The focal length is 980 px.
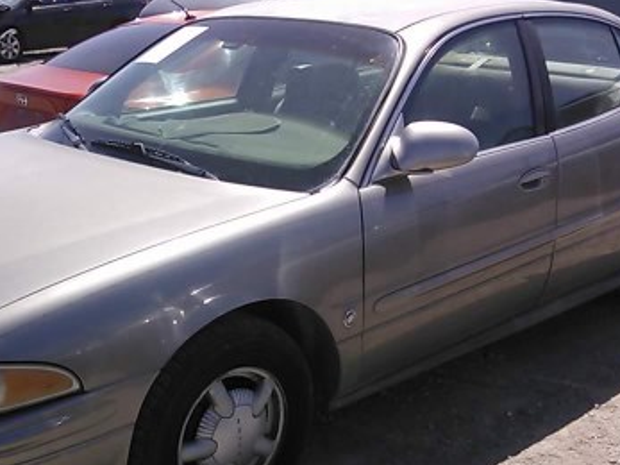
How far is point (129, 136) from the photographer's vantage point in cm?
373

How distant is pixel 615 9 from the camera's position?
6.38 m

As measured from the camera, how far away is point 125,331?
2633 millimetres

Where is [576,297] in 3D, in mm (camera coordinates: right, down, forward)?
(1204, 299, 4509)

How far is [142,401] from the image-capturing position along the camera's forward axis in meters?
2.69

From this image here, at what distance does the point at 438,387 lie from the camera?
13.9 ft

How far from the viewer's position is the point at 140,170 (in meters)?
3.43

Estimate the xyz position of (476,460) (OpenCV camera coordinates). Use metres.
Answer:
(0.62, 0.86, 3.67)

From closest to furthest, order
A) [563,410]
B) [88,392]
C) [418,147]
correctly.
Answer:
[88,392] < [418,147] < [563,410]

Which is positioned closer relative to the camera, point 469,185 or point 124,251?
point 124,251

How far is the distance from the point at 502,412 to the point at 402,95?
4.63 feet

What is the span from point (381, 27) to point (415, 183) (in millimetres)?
683

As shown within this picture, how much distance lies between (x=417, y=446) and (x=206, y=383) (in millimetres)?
1209

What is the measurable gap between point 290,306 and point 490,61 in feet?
4.98

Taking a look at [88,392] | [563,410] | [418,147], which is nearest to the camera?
[88,392]

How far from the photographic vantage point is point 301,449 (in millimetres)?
3250

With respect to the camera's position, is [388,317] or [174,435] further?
[388,317]

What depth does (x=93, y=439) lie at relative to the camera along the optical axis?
2.60 metres

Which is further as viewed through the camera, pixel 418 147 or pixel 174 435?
pixel 418 147

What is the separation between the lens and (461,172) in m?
3.69

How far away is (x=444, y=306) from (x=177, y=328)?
1.26 meters

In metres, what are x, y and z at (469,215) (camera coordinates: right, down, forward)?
(0.59, -0.06, 3.68)

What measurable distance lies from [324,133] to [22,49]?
14771 millimetres
